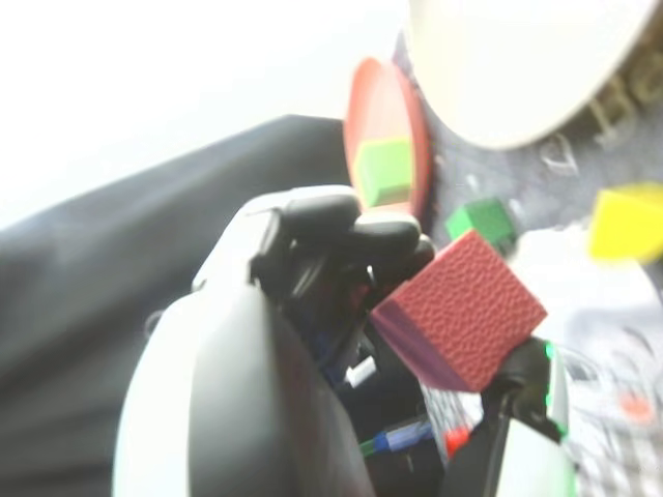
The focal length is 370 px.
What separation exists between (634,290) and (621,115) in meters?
0.067

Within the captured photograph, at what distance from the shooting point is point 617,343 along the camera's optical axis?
0.495 ft

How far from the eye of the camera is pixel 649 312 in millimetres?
134

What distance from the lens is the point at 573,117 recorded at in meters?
0.148

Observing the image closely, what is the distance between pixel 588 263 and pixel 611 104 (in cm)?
6.6

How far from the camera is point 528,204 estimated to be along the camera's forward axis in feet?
0.616

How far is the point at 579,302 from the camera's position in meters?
0.168

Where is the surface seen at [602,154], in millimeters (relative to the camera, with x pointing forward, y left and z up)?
(138, -105, 51)

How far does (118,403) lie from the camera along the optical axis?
13.29 inches

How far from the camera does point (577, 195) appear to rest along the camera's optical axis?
155mm

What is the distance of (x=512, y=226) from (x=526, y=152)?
4.3 cm

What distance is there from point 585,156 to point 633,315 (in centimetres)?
6.9

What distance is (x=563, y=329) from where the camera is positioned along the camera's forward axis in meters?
0.182

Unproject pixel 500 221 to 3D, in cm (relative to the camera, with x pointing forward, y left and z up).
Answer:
(20.7, -9.3, 3.5)

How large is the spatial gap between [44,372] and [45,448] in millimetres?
71

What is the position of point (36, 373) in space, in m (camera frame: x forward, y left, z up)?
(0.320, 0.282, -0.085)

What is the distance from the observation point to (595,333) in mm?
162

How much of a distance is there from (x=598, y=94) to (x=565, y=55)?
2.1 centimetres
